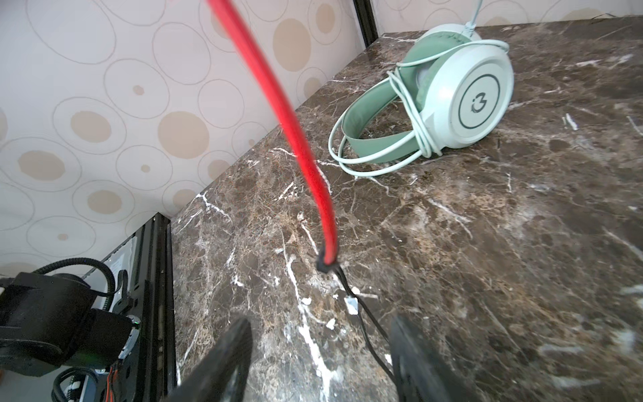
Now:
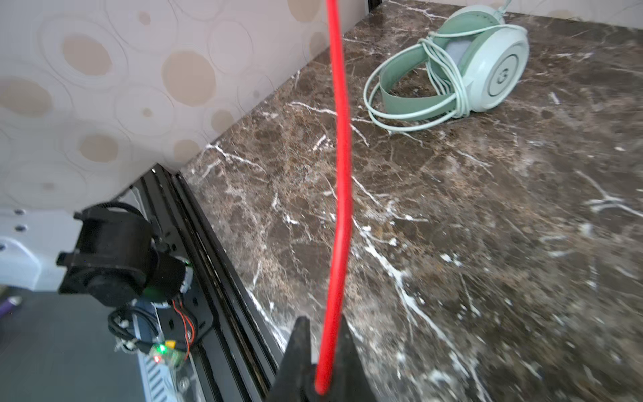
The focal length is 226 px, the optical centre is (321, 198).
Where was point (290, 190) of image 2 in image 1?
[246, 245]
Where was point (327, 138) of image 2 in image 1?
[294, 185]
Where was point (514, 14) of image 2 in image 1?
[519, 25]
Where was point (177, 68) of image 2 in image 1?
[171, 127]
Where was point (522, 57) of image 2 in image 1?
[504, 76]
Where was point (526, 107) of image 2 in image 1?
[528, 136]
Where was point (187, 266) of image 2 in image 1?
[134, 328]
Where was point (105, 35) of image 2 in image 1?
[106, 108]
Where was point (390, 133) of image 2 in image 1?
[356, 178]
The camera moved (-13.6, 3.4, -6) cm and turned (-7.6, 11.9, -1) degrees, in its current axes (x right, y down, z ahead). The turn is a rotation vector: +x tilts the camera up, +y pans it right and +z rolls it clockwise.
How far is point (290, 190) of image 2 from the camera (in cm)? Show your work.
In image 1: (246, 245)
Lens distortion: small
Without the rotation = (246, 245) rotated by (7.6, -11.9, 1) degrees = (191, 215)
Disparity in x = 191 − 290 = -99 px
Pixels from centre = 191 − 321 = -130 px
Depth = (focal length × move right − pixels from centre × move ahead) ÷ disparity = (226 × (-13.6) − (-130) × (-6)) ÷ (-99) = (-3073.6 − 780) ÷ (-99) = -3853.6 ÷ (-99) = 38.9 cm
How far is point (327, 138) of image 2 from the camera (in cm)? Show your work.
In image 1: (294, 185)
Lens distortion: small
Without the rotation = (294, 185) rotated by (7.6, -11.9, 1) degrees = (244, 152)
Disparity in x = 244 − 327 = -83 px
Pixels from centre = 244 − 321 = -77 px
Depth = (focal length × move right − pixels from centre × move ahead) ÷ disparity = (226 × (-13.6) − (-77) × (-6)) ÷ (-83) = (-3073.6 − 462) ÷ (-83) = -3535.6 ÷ (-83) = 42.6 cm
